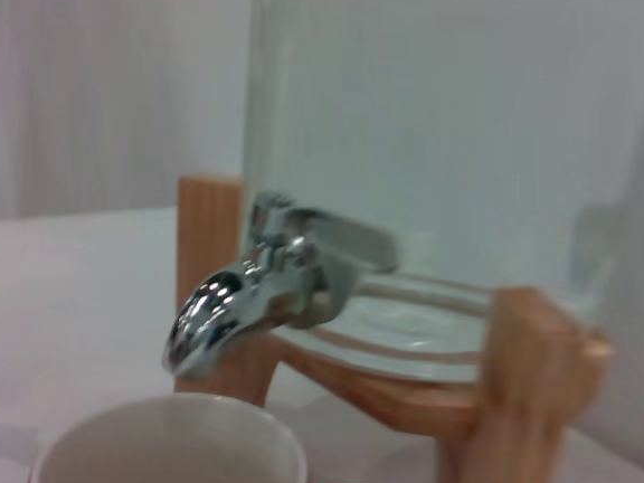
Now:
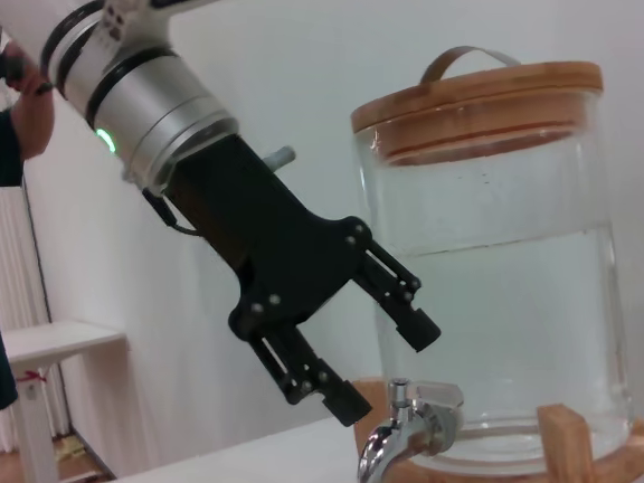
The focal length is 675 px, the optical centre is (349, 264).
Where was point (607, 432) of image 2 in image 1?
hidden
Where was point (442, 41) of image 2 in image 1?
out of view
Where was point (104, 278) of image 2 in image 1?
out of view
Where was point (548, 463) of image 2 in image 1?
[485, 375]
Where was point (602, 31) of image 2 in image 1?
out of view
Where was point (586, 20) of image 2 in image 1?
out of view
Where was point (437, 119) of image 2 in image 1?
out of view
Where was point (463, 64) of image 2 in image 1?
out of view
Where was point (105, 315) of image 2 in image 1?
out of view
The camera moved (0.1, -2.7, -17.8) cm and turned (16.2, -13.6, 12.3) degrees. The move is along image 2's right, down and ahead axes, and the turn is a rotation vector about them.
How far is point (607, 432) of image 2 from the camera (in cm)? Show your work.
In image 1: hidden, so can't triangulate
Depth by eye ≈ 38.6 cm
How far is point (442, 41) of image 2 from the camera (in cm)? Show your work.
In image 1: out of view, so can't triangulate
Depth by eye ≈ 67.0 cm
